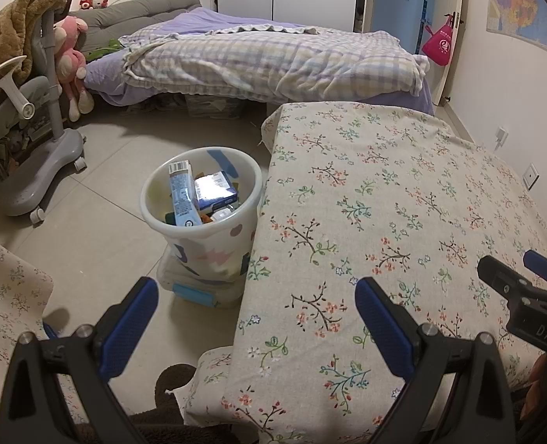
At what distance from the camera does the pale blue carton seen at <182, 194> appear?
The range from the camera to the pale blue carton seen at <182, 194> is 30.8cm.
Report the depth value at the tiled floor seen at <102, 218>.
In this image, the depth of the tiled floor seen at <102, 218> is roughly 64.4cm.
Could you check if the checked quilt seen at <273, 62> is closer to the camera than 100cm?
Yes
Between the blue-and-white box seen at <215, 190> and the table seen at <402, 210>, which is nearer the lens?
Of the table seen at <402, 210> and the blue-and-white box seen at <215, 190>, the shallower in depth is the table.
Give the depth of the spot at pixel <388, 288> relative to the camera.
Relative to the camera, the spot at pixel <388, 288> sits at a depth of 22.4cm.
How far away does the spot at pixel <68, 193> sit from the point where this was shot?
The camera depth at the spot at pixel <68, 193> is 70.2cm.
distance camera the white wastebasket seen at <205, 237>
Along the camera's viewing axis, the white wastebasket seen at <205, 237> is 28.3cm out.
